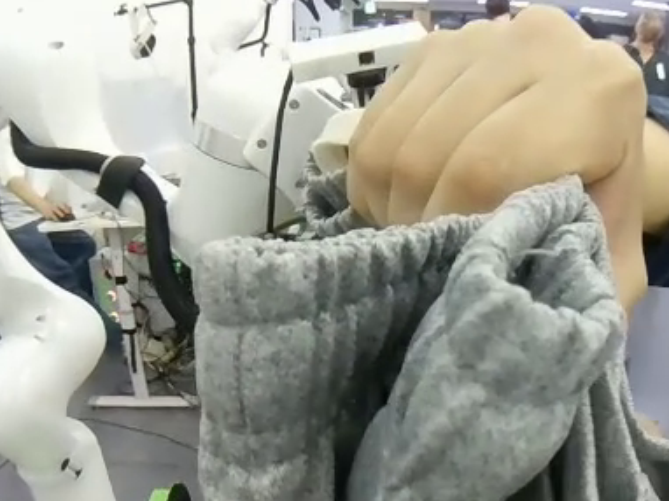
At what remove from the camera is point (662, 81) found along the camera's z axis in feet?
12.937

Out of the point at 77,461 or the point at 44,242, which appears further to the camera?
the point at 44,242

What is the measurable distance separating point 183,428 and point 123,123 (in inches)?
51.66

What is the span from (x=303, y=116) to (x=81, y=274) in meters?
2.715

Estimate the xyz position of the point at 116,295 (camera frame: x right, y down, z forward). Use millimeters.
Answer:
(-935, 175, 2613)

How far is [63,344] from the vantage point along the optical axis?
2.266ft

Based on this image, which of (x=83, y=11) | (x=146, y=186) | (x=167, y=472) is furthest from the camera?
(x=83, y=11)

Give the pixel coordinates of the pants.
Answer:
(400, 445)

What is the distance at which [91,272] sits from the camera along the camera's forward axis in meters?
2.817

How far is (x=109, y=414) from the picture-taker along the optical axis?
2585mm

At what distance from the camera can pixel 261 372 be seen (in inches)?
3.64

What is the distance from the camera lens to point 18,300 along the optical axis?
685 mm

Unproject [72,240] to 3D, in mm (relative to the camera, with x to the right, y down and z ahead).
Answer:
(-1216, -66, 2791)

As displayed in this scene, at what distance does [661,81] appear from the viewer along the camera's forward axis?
393.5 centimetres

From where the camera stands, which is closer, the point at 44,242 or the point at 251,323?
the point at 251,323

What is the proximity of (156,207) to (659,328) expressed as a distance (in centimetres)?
319.8

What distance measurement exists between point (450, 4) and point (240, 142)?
6095mm

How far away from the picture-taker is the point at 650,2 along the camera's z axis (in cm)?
551.5
